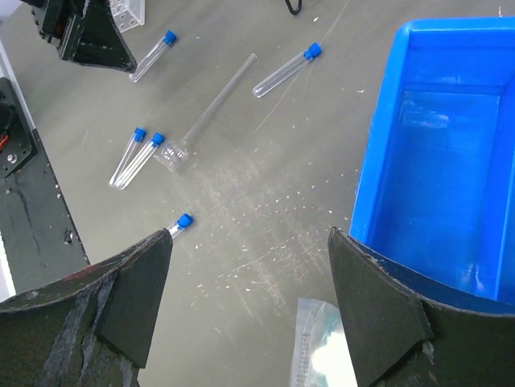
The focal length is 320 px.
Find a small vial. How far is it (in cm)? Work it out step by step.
Pixel: (314, 52)
Endpoints: (254, 95), (320, 46)
Span in the image = sqrt((320 - 254)^2 + (95 - 46)^2) = 82 px
True span: about 8.9 cm
Distance = focal length * true span / span in the image = 320 * 8.9 / 82 = 34.7 cm
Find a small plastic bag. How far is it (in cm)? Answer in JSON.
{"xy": [320, 362], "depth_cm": 26.0}
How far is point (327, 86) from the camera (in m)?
0.338
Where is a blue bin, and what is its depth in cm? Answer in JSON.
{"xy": [435, 205], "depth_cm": 27.0}
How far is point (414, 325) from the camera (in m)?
0.071
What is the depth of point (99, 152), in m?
0.435
